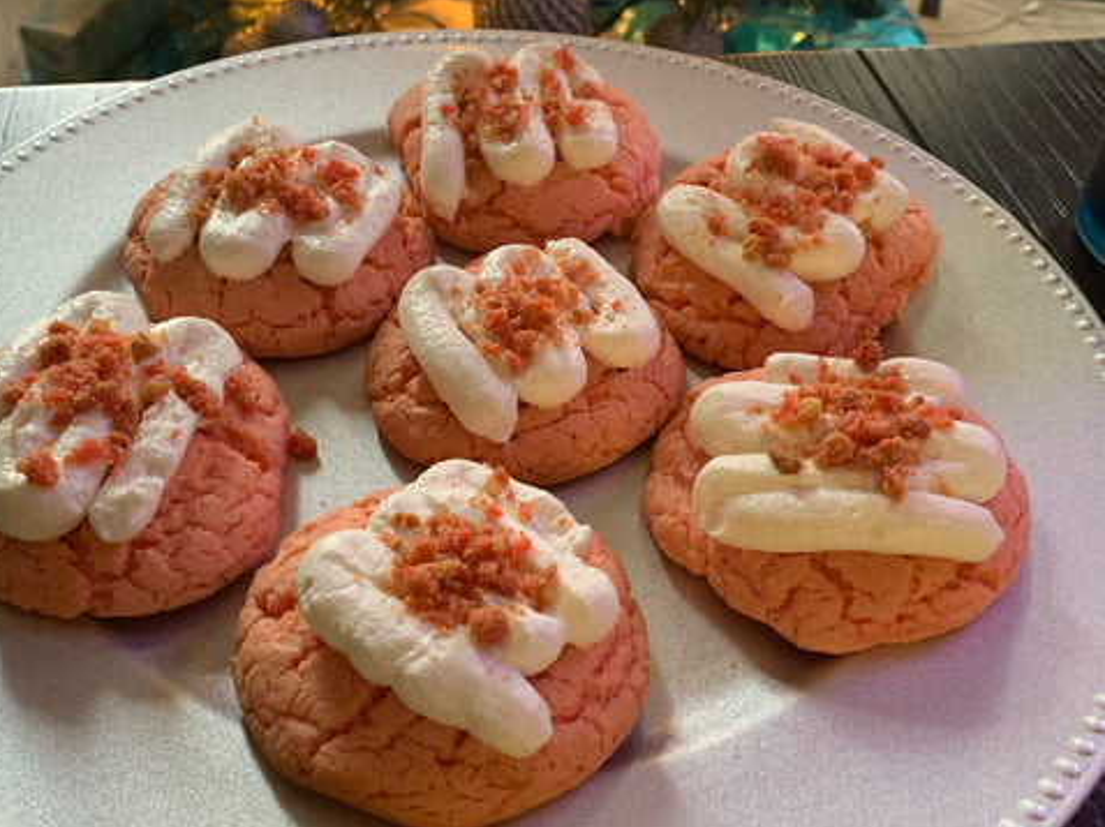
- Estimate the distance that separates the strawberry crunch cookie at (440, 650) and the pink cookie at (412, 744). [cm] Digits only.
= 2.1
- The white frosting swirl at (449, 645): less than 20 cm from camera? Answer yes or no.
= No
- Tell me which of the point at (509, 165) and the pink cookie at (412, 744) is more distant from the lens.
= point at (509, 165)
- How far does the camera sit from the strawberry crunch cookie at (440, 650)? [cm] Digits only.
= 36.8
